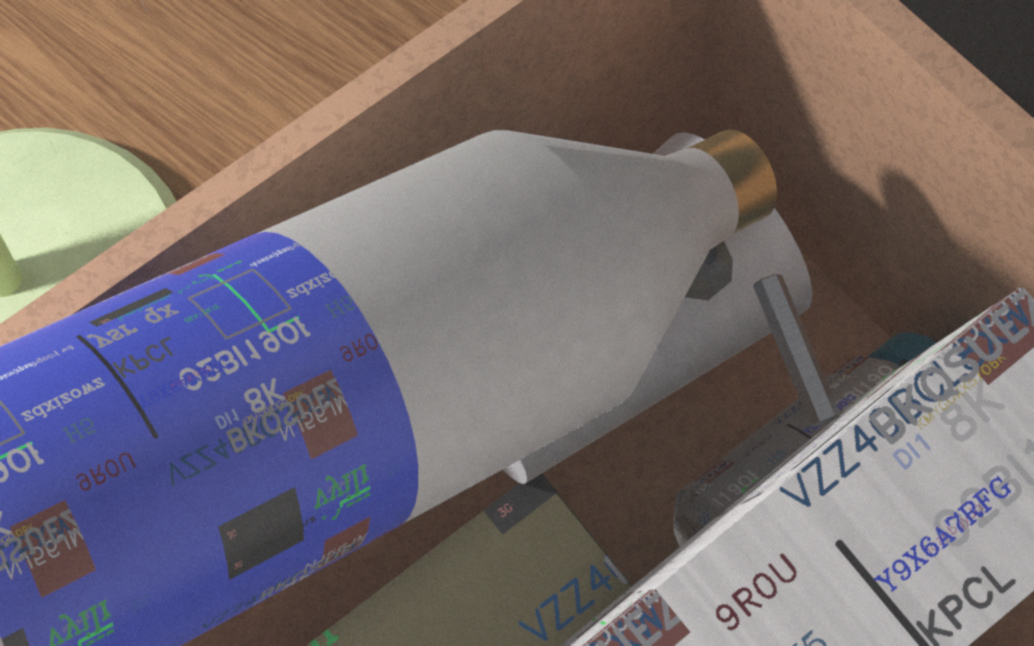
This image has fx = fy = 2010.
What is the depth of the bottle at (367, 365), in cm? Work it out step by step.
True size ≈ 8.5 cm
Edge pixels: (300, 214), (430, 508)
Apparent size = √((430 − 300)² + (508 − 214)²) = 321 px
Distance from the camera = focal length × true size ÷ apparent size = 2010 × 8.5 ÷ 321 = 53.2 cm
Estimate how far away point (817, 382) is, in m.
0.588
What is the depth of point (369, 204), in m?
0.536
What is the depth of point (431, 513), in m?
0.715
